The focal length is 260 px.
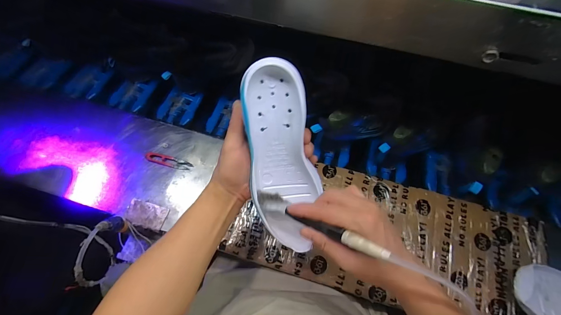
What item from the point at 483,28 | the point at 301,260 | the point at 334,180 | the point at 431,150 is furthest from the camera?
the point at 431,150

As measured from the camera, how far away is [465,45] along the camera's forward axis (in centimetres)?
31.9

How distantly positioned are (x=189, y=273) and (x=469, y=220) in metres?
0.539

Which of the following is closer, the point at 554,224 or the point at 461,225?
the point at 461,225

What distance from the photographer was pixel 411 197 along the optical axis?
550 mm

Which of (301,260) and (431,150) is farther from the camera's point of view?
(431,150)

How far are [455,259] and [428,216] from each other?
9.0cm

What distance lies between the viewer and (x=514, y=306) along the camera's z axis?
1.531 ft

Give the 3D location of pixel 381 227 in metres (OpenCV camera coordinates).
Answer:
(0.105, 0.073, 0.272)

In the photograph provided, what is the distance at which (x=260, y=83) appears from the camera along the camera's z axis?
12.69 inches

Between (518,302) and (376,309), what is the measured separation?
23.7 centimetres

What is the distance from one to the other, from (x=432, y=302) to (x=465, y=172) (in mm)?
407

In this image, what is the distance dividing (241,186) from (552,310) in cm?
58.1

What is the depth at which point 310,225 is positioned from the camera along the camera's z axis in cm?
29.8

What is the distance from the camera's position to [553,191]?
1.899 feet

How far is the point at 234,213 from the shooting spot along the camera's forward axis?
0.364 metres

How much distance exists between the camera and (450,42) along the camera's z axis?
0.334 metres

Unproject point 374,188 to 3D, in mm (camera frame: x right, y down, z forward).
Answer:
(202, 66, 559)

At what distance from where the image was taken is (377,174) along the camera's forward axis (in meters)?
0.625

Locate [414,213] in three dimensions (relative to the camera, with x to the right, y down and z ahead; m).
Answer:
(0.276, 0.115, 0.535)

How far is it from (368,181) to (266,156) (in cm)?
30.7

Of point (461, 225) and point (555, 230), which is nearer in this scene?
point (461, 225)

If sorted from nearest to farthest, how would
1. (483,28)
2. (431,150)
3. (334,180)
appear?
(483,28) → (334,180) → (431,150)
